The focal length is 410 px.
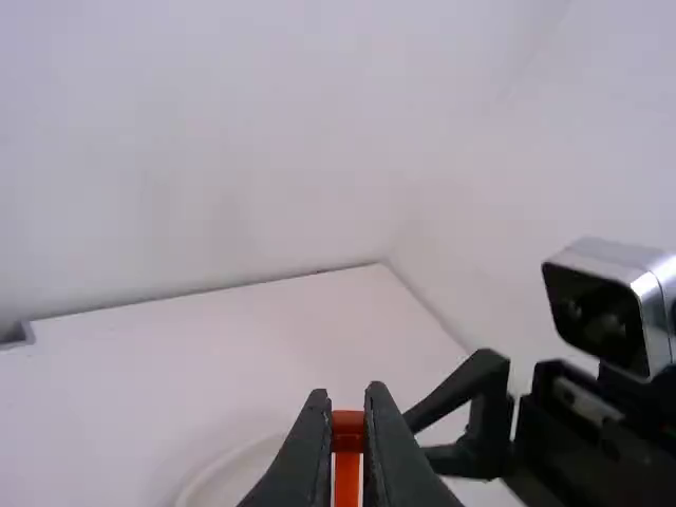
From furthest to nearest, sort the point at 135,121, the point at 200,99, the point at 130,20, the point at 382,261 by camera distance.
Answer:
the point at 382,261, the point at 200,99, the point at 135,121, the point at 130,20

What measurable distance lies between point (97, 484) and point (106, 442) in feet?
0.136

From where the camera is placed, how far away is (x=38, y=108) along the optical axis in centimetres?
34.6

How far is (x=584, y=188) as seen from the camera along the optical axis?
0.795m

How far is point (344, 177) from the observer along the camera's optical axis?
71.4cm

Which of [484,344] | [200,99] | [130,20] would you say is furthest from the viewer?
[484,344]

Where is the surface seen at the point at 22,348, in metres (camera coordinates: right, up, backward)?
(-0.352, -0.098, -0.443)

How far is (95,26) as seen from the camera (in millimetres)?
332

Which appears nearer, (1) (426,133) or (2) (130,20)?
(2) (130,20)

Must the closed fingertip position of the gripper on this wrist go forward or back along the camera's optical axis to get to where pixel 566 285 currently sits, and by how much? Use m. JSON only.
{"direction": "forward", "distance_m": 0.066}

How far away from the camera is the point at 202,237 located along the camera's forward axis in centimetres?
58.7

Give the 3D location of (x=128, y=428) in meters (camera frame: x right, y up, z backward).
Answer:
(-0.236, -0.184, -0.440)

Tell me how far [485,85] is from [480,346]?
0.565 metres

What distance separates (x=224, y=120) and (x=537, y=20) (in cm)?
62.8

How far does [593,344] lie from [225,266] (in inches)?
23.11

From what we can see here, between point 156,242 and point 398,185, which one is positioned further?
point 398,185

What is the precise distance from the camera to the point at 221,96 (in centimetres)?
44.9

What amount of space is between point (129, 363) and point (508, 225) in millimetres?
755

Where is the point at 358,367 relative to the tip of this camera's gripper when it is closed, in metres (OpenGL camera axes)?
(0.020, -0.157, -0.625)

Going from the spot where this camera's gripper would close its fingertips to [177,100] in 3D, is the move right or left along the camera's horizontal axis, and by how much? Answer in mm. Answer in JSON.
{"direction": "left", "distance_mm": 174}

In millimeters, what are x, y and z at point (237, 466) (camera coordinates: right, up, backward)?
(-122, -232, -455)

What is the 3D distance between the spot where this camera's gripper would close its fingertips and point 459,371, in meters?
0.122

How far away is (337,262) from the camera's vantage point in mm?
923

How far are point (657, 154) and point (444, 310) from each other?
1.711ft

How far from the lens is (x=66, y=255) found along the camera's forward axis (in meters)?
0.464

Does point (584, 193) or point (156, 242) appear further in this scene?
point (584, 193)

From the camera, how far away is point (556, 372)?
0.197m
